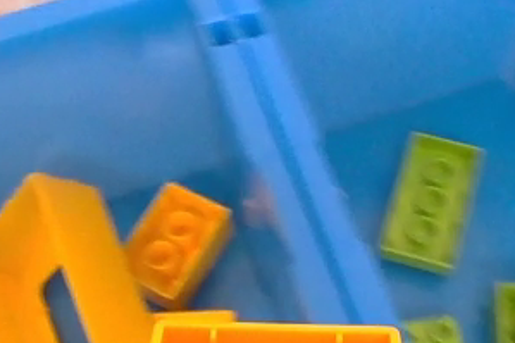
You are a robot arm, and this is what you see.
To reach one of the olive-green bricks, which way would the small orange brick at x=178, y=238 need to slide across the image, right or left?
Right
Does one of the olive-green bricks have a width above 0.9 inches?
Yes
